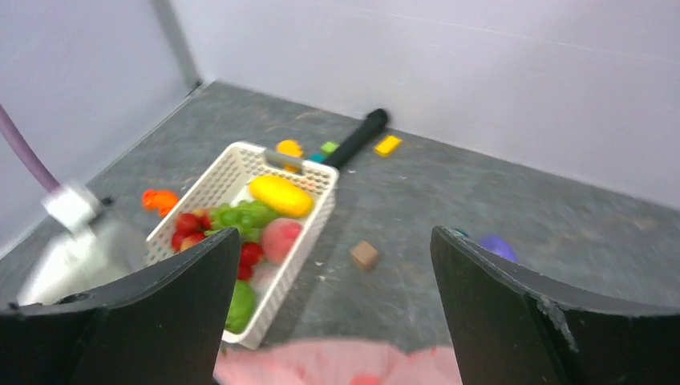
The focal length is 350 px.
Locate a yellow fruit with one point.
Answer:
(281, 195)

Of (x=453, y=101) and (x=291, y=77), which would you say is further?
(x=291, y=77)

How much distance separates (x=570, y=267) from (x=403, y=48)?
449mm

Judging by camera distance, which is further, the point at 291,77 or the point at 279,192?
the point at 291,77

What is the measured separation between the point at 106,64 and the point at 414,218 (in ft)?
2.304

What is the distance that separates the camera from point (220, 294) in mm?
123

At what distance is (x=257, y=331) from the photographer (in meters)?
0.446

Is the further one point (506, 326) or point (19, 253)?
point (19, 253)

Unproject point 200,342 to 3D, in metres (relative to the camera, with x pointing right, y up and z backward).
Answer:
(-0.042, -0.046, -0.106)

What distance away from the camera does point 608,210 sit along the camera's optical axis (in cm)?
58.7

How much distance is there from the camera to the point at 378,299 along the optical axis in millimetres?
507

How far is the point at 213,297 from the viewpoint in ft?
0.383

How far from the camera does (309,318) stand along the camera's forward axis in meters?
0.495

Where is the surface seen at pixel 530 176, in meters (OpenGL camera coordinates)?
(0.358, 0.032, -0.642)

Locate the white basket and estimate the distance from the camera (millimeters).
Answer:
(317,216), 518 millimeters

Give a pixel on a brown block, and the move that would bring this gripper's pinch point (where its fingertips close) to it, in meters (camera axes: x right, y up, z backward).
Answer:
[365, 255], offset (0.042, -0.076, -0.373)

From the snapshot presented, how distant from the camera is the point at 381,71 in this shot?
665 millimetres

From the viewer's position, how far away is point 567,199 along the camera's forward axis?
0.605 m

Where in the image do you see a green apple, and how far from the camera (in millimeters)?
(240,305), 446 millimeters

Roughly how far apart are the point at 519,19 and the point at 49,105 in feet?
2.716

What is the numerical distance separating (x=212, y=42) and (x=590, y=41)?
29.17 inches
